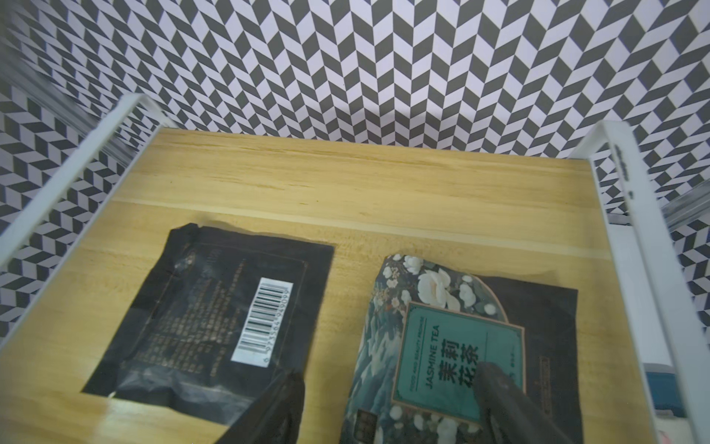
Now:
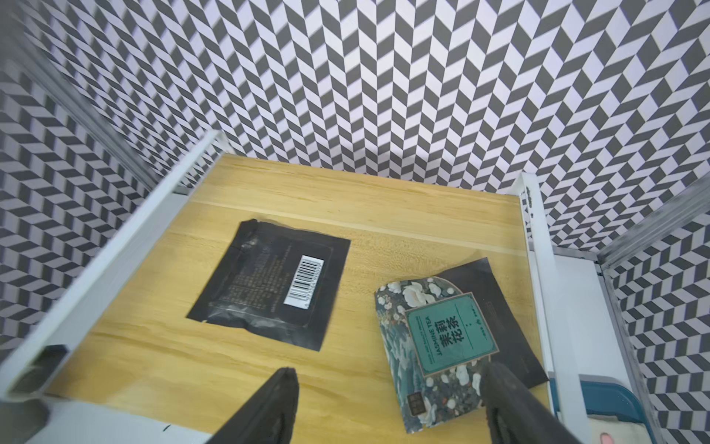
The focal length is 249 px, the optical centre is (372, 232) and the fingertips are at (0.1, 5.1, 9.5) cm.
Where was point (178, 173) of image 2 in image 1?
[73, 167]
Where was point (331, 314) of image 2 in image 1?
[305, 372]
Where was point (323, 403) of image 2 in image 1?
out of view
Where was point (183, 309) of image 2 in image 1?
[87, 372]
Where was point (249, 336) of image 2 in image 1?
[178, 417]
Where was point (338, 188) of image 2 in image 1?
[316, 167]
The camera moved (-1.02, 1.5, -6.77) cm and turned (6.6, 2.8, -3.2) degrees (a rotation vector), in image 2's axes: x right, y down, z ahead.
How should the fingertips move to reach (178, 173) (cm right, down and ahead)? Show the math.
Match in image 1: (73, 167)
Lens distortion: small
Without the rotation = (73, 167) rotated by (-6.6, -2.8, 3.2) degrees = (54, 177)
Shift in x = 54 - 178 = -124 px
Pixels from centre = 54 - 372 = -318 px
Depth = (focal length * move right - pixels from centre * move ahead) / shift = (249 * (-1.02) - (-318) * (-6.77)) / (-124) = (-253.98 - 2152.86) / (-124) = -2406.84 / (-124) = 19.4 cm
Right of the camera ≈ -15.3 cm
Down from the camera ≈ -4.3 cm
Offset = (right, down, depth) - fingertips = (-15.3, -4.3, 19.4) - (0.1, 5.1, 9.5) = (-15.4, -9.4, 9.9) cm
Between the fingers? no
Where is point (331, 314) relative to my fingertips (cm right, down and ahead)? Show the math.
Match in image 1: (305, 372)
Lens distortion: small
Without the rotation = (305, 372) rotated by (-6.6, -2.8, 3.2) degrees = (277, 410)
Shift in y = 410 - 314 = 96 px
Pixels from centre = 410 - 232 = 178 px
Depth = (focal length * move down - pixels from centre * move ahead) / shift = (249 * 1.5 - 178 * (-6.77)) / 96 = (373.5 - (-1205.06)) / 96 = 1578.56 / 96 = 16.4 cm
Right of the camera ≈ -2.7 cm
Down from the camera ≈ 5.1 cm
Offset = (right, down, depth) - fingertips = (-2.7, 5.1, 16.4) - (0.1, 5.1, 9.5) = (-2.8, 0.0, 6.9) cm
Between the fingers? no
